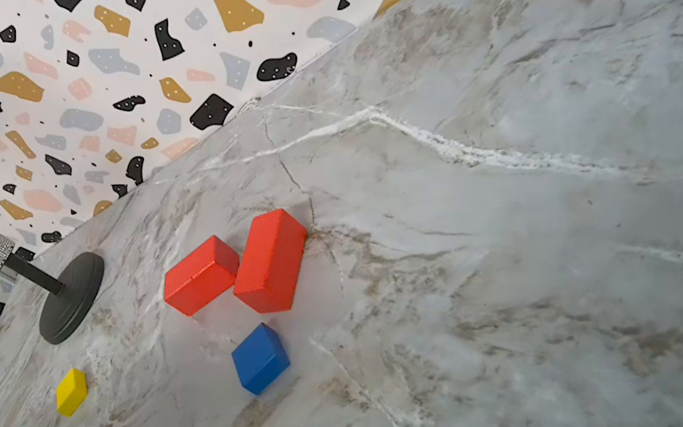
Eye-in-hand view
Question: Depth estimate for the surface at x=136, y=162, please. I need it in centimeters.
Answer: About 65.1 cm

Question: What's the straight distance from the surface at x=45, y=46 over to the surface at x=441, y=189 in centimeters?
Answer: About 46.6 cm

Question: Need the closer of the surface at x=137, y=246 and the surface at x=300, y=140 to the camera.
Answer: The surface at x=300, y=140

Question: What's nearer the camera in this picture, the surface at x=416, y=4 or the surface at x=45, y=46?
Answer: The surface at x=416, y=4

